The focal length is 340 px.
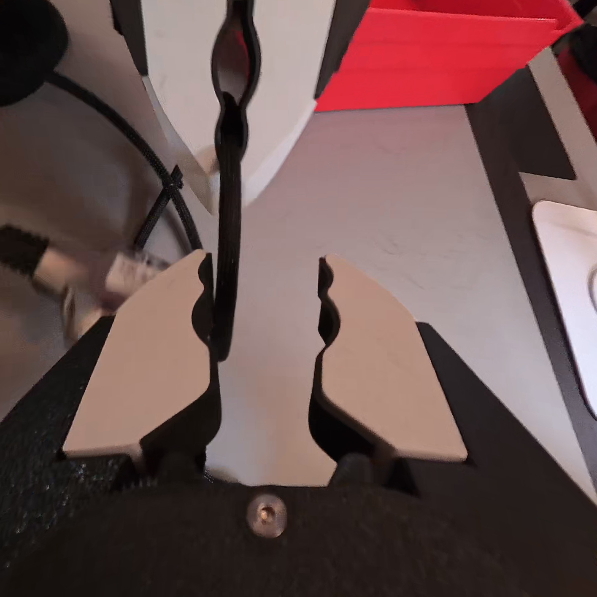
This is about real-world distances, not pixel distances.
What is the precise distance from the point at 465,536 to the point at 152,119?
1.024 feet

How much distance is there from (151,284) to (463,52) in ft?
1.146

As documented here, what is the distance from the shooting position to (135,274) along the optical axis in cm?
12.6

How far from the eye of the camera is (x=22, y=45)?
0.722 ft

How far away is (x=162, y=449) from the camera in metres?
0.064

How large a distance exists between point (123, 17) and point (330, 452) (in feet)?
0.447

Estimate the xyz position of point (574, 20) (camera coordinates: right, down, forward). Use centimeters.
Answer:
(24.8, -25.5, 31.7)

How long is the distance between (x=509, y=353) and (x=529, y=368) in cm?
2.1

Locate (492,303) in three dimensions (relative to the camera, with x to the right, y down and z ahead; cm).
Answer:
(16.9, 0.2, 31.9)

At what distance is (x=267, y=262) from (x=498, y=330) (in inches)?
8.20

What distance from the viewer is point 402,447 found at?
67 millimetres

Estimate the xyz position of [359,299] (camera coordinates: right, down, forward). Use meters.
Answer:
(0.017, 0.000, 0.103)

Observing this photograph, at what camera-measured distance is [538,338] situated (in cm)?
32.4

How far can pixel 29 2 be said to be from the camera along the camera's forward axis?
0.759ft

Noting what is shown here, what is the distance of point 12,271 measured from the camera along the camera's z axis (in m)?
0.196

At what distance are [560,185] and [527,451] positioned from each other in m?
0.453

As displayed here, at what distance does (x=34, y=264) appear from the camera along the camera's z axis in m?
0.130

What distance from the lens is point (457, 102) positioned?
38.7 cm
